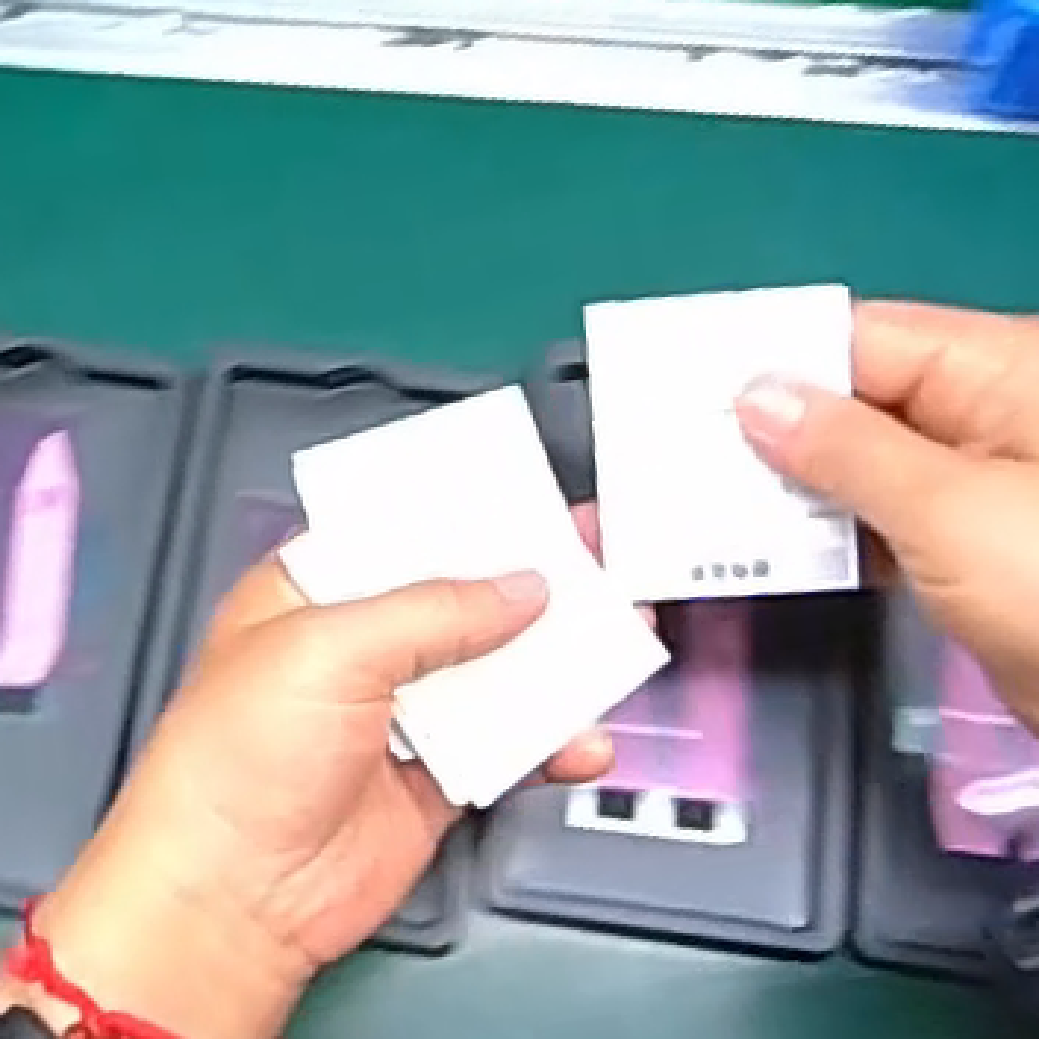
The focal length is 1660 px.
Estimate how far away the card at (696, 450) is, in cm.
37.4
